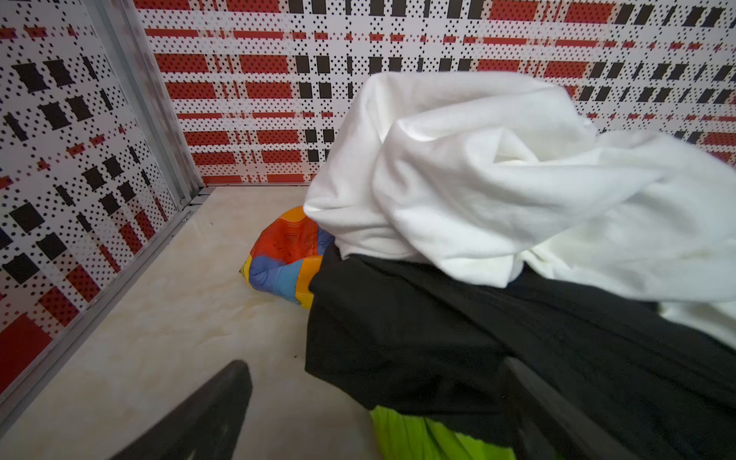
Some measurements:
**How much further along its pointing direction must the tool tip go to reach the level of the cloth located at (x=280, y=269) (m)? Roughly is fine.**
0.12m forward.

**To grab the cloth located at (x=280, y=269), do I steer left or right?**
That's left.

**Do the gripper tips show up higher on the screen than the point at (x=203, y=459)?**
Yes.

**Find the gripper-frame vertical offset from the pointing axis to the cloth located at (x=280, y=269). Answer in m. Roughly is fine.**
It's 0.04m down in the gripper's frame.

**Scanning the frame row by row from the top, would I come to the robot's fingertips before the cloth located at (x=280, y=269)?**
No.

